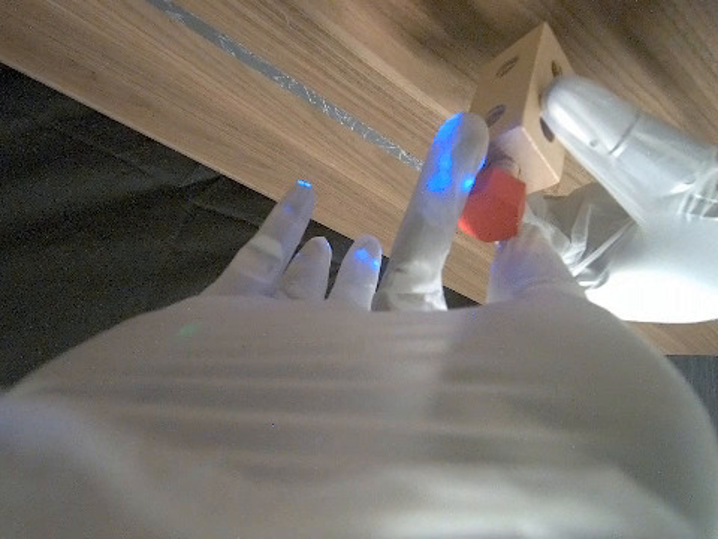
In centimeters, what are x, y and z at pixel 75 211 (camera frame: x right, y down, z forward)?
(-39.3, -7.3, 45.5)

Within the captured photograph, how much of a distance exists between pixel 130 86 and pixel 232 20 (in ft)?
0.66

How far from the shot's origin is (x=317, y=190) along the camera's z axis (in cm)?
52.6

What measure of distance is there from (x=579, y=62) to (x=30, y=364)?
2.131 ft

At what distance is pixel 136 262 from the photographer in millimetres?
478

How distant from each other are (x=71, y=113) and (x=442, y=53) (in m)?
0.52

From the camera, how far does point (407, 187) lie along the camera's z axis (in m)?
0.46

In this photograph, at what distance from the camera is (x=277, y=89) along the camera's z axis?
0.36m

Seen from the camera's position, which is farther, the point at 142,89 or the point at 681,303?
the point at 142,89

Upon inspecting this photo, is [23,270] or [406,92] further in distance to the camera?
[23,270]

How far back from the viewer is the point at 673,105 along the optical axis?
278 mm

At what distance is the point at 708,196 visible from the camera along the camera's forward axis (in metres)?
0.12

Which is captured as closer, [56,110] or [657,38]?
[657,38]

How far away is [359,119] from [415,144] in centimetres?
6.8

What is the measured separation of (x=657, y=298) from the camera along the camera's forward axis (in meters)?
0.17

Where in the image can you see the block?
(525, 92)

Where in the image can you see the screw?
(489,202)

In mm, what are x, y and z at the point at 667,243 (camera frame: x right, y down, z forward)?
(132, -10, 145)

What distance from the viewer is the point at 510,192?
0.419 feet
